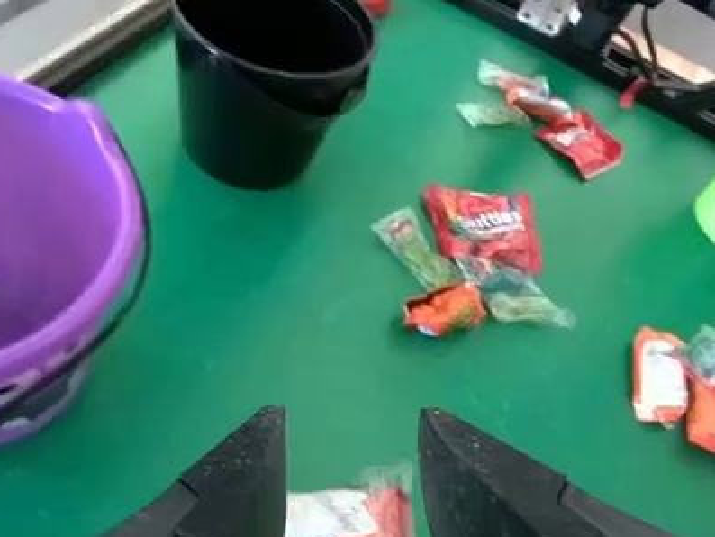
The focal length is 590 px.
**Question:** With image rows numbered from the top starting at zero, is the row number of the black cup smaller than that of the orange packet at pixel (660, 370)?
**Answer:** yes

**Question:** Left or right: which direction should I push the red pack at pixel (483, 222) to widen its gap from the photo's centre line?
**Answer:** right

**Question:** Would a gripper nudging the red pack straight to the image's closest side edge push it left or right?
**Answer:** right

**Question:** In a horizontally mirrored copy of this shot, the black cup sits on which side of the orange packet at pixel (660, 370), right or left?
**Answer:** right

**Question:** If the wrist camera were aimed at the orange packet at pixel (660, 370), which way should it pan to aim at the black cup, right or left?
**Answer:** left

